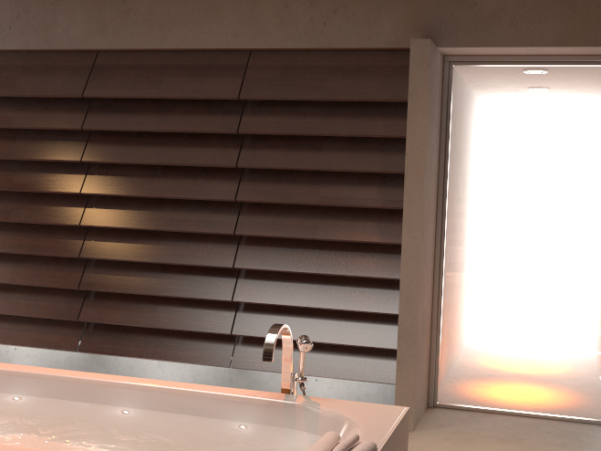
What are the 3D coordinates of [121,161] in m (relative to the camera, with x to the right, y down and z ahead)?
(-1.04, -0.37, 4.77)

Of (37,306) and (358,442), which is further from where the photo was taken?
(37,306)

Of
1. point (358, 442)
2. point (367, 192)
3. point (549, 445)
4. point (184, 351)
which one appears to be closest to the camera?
point (358, 442)

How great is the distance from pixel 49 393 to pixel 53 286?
6.40 ft

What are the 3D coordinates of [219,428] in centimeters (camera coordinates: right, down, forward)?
(-27, 69, 275)

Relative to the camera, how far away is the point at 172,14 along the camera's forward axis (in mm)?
4717

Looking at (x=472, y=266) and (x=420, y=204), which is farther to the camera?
(x=472, y=266)

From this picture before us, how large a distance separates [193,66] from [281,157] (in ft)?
2.55

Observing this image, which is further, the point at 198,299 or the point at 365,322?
the point at 198,299

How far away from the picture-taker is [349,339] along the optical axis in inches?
173

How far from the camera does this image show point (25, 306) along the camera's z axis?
16.5 feet

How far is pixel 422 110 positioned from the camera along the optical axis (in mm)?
4046

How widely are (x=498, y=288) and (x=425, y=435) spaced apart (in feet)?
3.12

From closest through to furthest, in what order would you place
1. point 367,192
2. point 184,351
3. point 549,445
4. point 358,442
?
point 358,442
point 549,445
point 367,192
point 184,351

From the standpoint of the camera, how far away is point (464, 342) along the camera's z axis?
4.56 m

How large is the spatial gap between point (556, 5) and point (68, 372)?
2909 mm

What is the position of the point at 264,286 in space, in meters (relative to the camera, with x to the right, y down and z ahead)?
(-0.20, 0.34, 4.58)

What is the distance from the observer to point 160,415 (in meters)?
2.88

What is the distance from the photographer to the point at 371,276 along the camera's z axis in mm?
4338

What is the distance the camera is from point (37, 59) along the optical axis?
506 centimetres

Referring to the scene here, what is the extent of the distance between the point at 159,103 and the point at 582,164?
7.96 ft

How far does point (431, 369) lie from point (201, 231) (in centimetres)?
153

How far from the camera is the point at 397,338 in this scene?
4.34 meters
